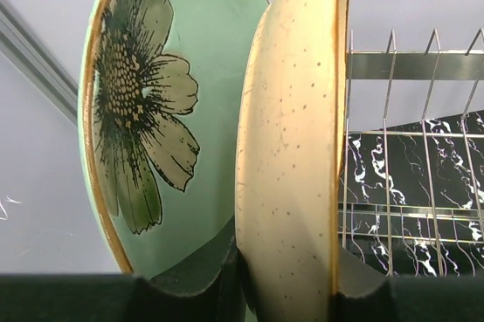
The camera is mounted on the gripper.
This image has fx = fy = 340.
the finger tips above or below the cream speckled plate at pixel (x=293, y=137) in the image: Below.
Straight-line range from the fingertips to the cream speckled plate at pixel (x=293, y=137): 7.6cm.
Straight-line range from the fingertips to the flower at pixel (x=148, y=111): 6.8cm.
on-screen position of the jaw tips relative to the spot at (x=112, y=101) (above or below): Below.
